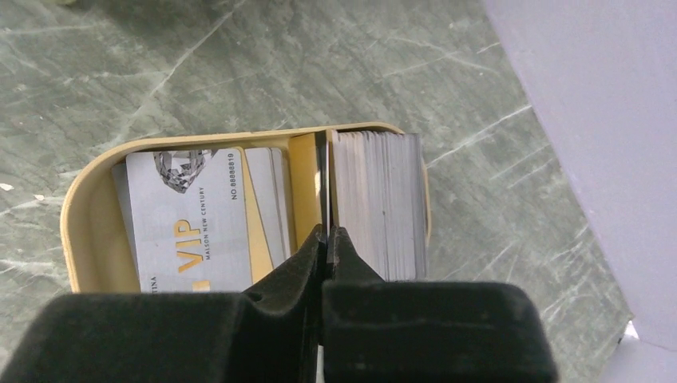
farthest of point [31, 273] and point [465, 207] - point [465, 207]
farthest of point [442, 135] and point [219, 89] - point [442, 135]
farthest of point [597, 214] and point [389, 272] - point [597, 214]
